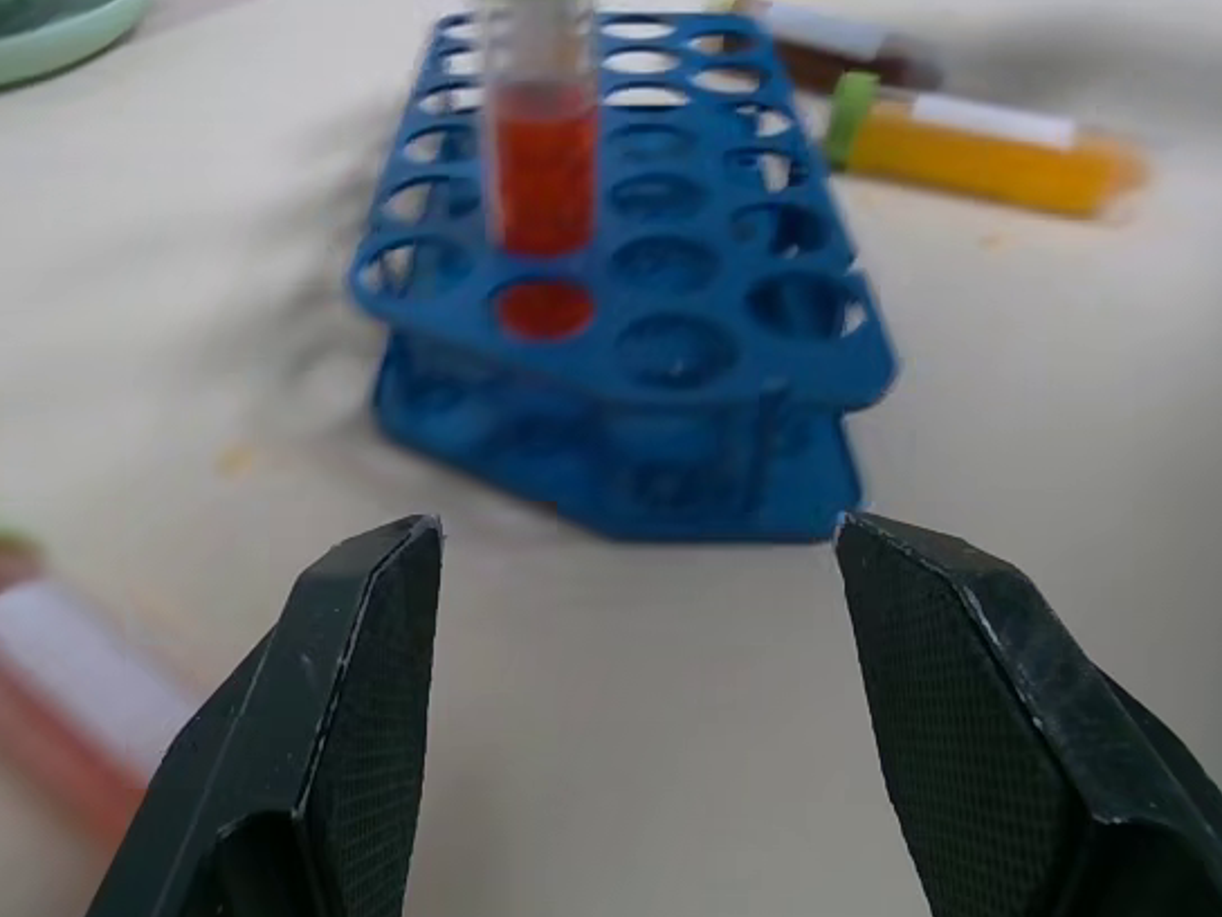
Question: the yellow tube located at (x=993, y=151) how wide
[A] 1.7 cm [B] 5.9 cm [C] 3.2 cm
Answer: [C] 3.2 cm

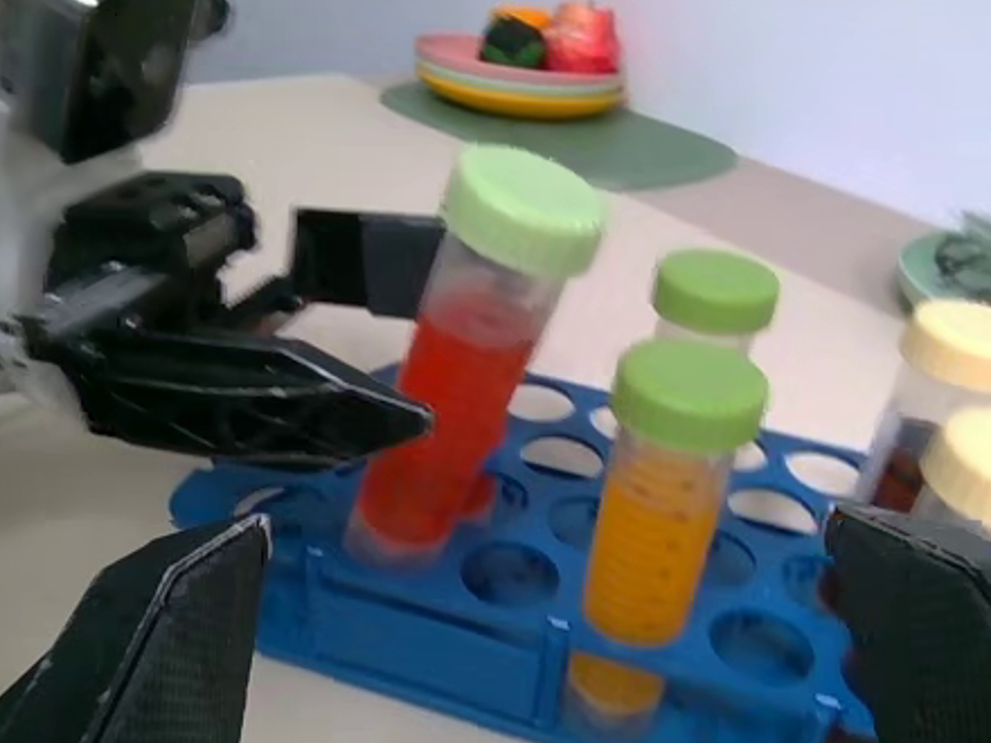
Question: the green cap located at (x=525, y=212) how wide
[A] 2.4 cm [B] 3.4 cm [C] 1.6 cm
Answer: [B] 3.4 cm

